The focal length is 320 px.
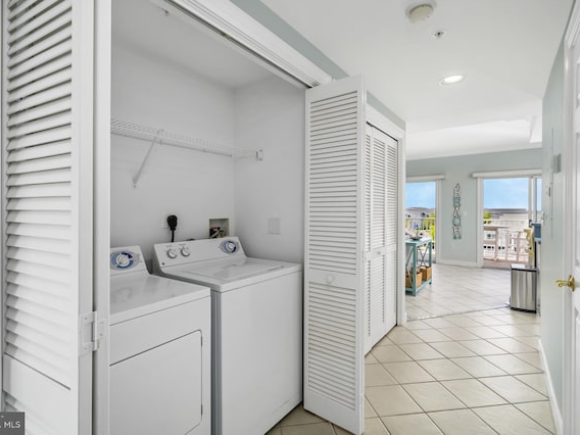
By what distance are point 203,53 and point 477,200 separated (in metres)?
6.76

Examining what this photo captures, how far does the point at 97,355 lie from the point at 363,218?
1.44 meters

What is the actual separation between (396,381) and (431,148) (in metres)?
5.37

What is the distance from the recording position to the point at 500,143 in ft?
20.9

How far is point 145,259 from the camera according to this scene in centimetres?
204

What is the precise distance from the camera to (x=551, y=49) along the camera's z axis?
2164 millimetres

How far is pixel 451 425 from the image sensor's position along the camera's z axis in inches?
77.9

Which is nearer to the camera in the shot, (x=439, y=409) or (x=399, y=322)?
(x=439, y=409)

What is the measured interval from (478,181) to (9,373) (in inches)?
310

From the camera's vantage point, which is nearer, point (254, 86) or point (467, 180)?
point (254, 86)

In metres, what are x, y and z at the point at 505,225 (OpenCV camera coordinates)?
(5.22, 0.19, 7.88)

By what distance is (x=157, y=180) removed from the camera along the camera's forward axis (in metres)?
2.10

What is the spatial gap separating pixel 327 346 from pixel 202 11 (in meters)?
1.89

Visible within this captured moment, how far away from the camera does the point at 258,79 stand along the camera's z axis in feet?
7.94

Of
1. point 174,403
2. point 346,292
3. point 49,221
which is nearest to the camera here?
point 49,221

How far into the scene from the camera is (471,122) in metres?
3.88

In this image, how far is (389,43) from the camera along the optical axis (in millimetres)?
2045

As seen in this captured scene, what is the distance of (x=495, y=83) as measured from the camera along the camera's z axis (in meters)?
2.73

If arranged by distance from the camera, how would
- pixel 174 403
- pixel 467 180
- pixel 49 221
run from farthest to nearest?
pixel 467 180 > pixel 174 403 > pixel 49 221

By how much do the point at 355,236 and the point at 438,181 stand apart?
6.45 meters

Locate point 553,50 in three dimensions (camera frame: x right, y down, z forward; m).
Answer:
(1.76, -1.11, 2.18)

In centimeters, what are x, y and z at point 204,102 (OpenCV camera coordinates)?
(-64, -86, 238)

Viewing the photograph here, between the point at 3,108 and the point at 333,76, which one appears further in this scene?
the point at 333,76
